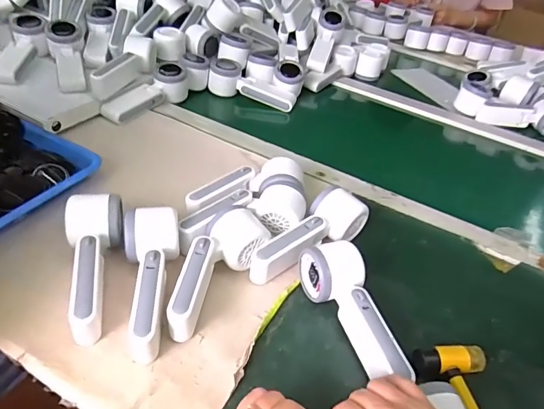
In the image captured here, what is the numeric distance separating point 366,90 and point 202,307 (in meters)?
0.705

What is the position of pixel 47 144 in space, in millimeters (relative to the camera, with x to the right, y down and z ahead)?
(-313, -84, 603)

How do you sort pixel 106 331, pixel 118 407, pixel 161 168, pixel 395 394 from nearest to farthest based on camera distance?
pixel 395 394 < pixel 118 407 < pixel 106 331 < pixel 161 168

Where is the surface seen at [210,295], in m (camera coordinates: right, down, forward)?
(-0.065, 0.096, 0.458)

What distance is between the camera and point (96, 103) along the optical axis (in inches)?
27.57

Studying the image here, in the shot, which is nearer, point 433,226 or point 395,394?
point 395,394

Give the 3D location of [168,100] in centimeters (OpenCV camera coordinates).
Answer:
(-18.4, -18.4, 76.5)

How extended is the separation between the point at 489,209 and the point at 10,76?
0.966 metres

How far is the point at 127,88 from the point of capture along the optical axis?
0.727m

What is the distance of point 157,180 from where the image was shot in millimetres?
630

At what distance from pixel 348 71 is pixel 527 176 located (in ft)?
1.574

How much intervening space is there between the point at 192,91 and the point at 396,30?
0.700 meters

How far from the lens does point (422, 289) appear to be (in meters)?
0.511

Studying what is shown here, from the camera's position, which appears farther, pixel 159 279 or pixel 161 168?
pixel 161 168

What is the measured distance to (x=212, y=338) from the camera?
41.6 cm

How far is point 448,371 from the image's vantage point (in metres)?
0.406

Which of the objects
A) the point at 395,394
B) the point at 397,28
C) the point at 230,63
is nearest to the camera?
the point at 395,394

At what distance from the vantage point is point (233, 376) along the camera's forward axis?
385 millimetres

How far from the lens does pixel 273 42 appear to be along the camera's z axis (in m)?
0.933

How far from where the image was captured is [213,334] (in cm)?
41.9

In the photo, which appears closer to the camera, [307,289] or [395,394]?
[395,394]

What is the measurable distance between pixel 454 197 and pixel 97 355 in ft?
2.752

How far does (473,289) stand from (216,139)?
16.40 inches
